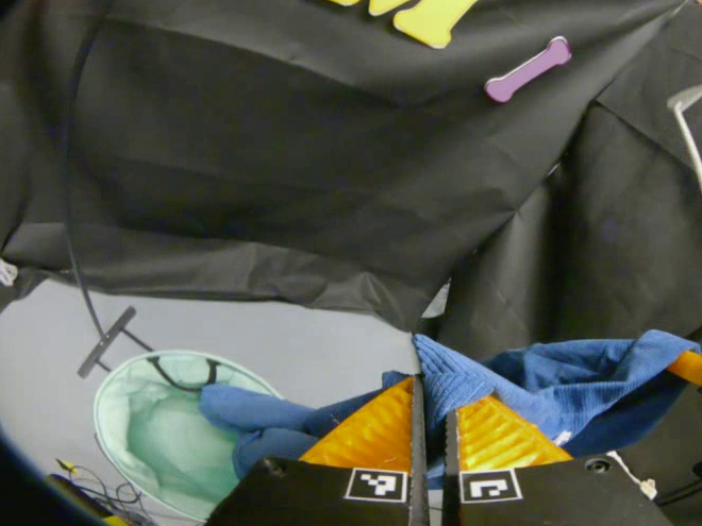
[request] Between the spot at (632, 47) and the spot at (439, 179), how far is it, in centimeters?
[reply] 73.6 cm
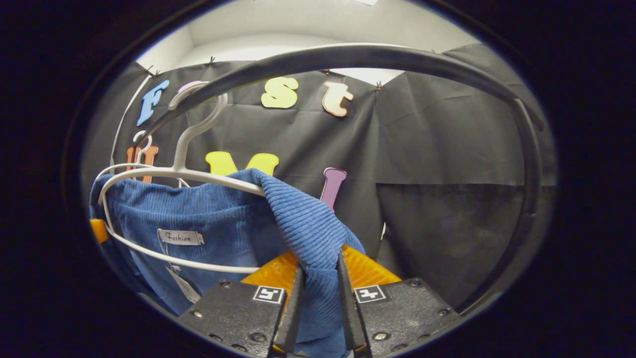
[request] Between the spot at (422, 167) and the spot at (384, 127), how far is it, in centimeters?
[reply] 40.8 cm
